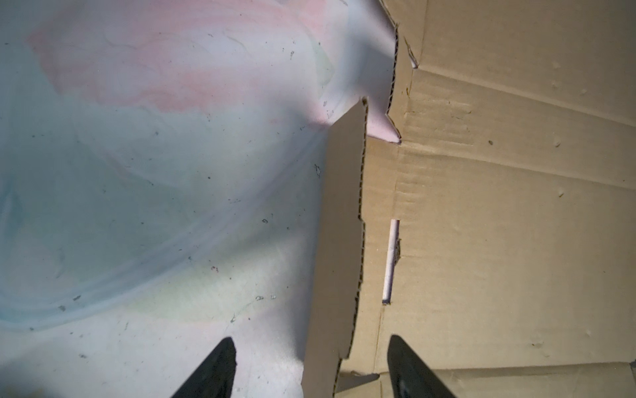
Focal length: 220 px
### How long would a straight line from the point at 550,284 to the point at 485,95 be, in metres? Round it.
0.16 m.

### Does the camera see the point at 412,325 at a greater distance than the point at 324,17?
Yes.

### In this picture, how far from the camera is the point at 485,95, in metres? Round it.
0.17 m.

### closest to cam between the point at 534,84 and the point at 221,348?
The point at 221,348.

